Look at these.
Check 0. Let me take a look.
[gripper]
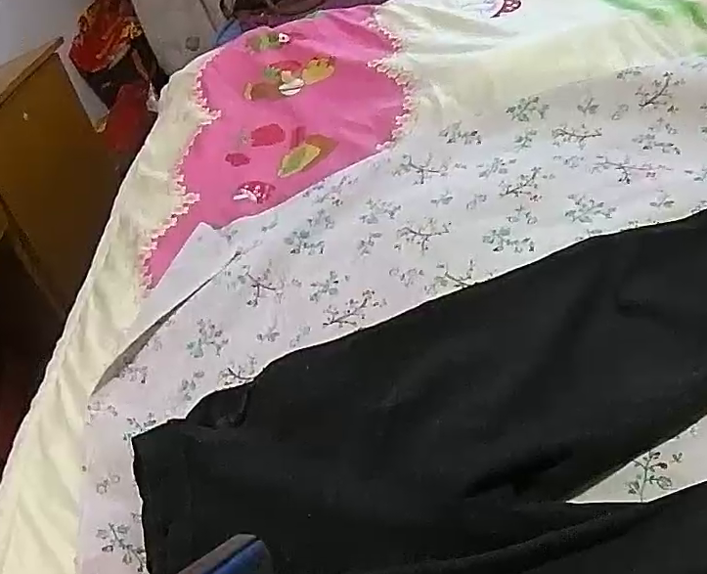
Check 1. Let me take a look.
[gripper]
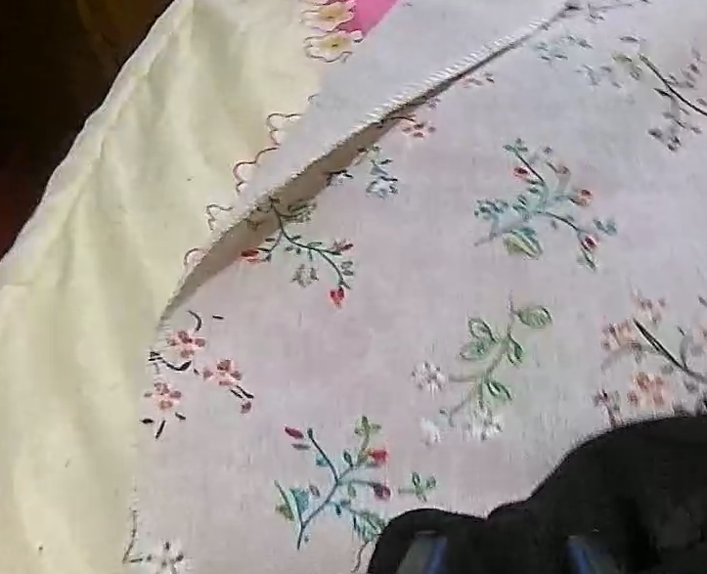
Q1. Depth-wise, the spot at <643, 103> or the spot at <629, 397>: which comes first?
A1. The spot at <629, 397>.

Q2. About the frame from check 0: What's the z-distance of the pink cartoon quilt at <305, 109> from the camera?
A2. About 1.017 m.

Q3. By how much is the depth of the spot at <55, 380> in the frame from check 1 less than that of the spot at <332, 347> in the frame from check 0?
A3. 0.398 m.

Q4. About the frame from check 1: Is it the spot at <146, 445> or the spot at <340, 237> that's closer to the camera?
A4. The spot at <146, 445>.

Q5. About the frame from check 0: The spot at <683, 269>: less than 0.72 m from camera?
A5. Yes.

